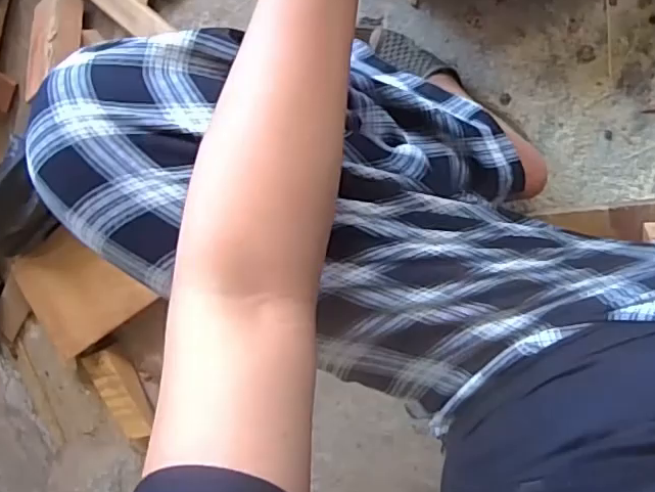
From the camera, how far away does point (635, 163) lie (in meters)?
0.606

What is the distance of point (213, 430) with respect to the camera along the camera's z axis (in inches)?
9.28

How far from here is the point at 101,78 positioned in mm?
346

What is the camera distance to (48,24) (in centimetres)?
72.2

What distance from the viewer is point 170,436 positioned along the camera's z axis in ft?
0.793

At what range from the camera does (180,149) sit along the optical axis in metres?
0.348

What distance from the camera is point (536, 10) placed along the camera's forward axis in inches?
23.15

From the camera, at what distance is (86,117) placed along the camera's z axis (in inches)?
13.20

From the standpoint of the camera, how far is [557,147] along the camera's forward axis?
2.054ft
